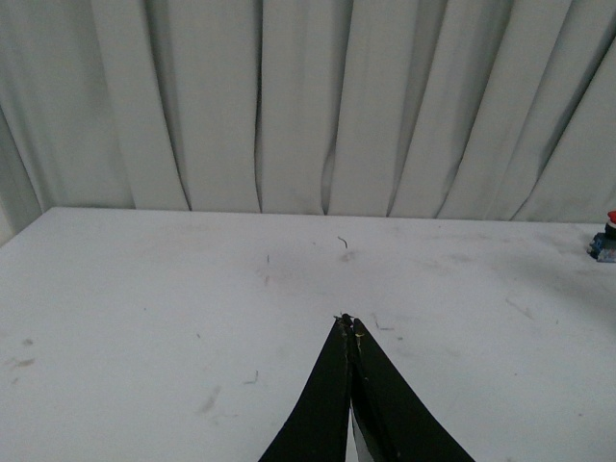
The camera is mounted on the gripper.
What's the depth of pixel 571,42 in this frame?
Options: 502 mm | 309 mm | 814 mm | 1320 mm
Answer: 502 mm
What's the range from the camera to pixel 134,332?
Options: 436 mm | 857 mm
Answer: 436 mm
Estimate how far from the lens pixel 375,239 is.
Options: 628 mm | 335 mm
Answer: 628 mm
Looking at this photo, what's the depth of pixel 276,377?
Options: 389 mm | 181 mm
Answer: 389 mm
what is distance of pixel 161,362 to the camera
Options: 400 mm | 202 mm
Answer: 400 mm
